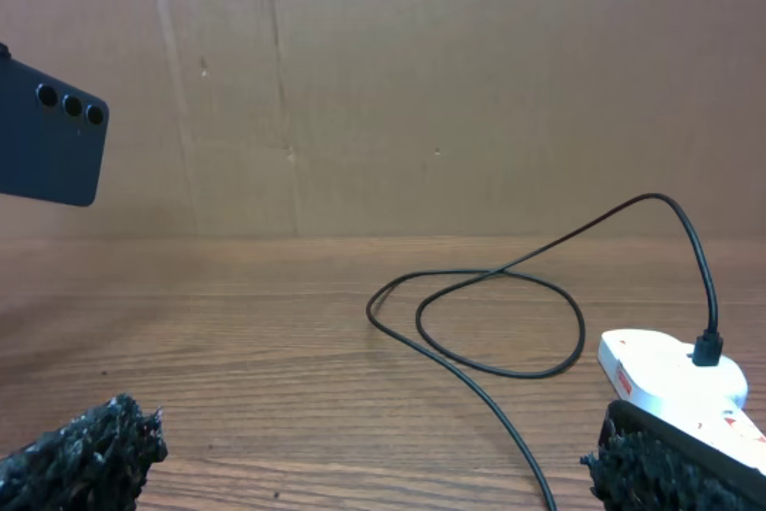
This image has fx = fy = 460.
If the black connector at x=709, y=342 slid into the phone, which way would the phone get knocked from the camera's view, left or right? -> left
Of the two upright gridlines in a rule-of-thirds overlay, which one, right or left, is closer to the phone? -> left
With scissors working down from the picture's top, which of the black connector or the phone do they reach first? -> the phone
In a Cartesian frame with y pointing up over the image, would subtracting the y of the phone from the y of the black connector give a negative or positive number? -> negative
